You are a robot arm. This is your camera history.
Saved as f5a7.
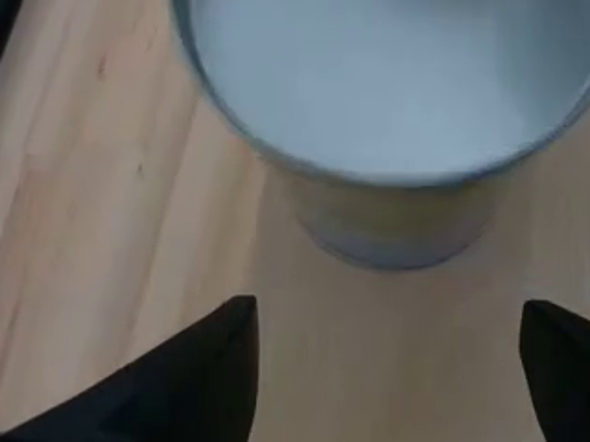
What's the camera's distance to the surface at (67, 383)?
Around 32.6 centimetres
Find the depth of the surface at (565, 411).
Around 8.7 centimetres
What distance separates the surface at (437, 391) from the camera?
Around 16.1 centimetres
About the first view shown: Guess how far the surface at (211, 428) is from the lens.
Around 7.8 centimetres
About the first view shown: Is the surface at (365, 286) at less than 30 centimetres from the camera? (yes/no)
Yes
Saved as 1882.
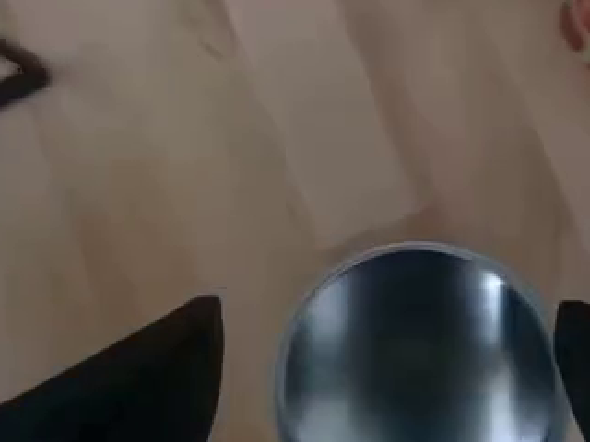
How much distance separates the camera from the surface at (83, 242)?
Around 24.9 centimetres
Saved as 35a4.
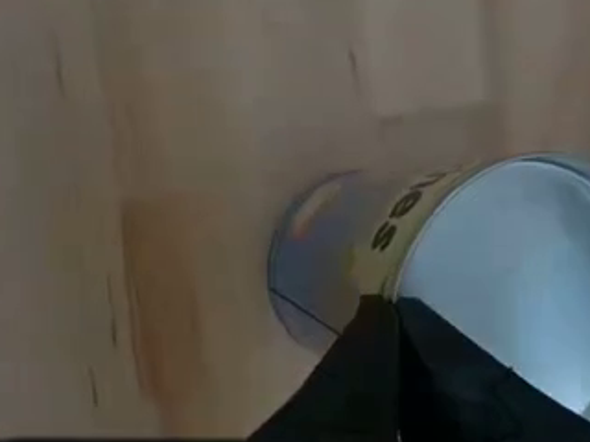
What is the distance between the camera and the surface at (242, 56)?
Around 20.7 centimetres
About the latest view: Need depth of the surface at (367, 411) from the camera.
Around 6.4 centimetres
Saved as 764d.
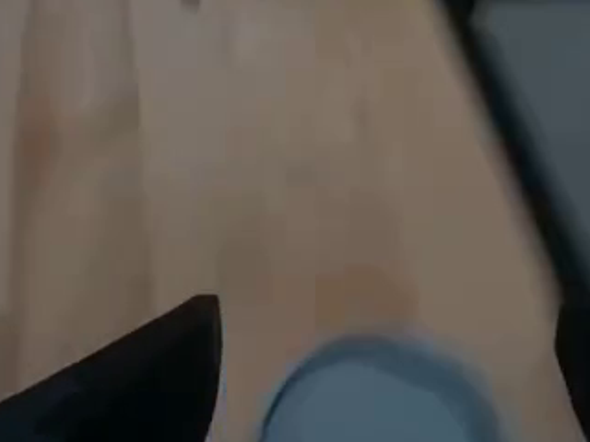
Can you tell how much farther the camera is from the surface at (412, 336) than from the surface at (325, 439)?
Around 6.7 centimetres
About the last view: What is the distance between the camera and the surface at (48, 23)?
Around 29.6 centimetres
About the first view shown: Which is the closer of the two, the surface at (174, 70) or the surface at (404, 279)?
The surface at (404, 279)
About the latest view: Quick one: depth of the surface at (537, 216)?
Around 24.8 centimetres
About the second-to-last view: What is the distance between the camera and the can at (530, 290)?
Around 12.3 centimetres
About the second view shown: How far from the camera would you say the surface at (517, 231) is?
Around 21.9 centimetres
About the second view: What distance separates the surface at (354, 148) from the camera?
Around 23.1 centimetres
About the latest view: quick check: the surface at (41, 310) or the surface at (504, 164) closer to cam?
The surface at (41, 310)
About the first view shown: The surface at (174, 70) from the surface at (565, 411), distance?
Around 31.2 centimetres
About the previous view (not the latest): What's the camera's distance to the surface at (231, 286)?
Around 21.3 centimetres
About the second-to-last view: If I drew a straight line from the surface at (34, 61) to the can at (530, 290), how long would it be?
Around 17.4 centimetres
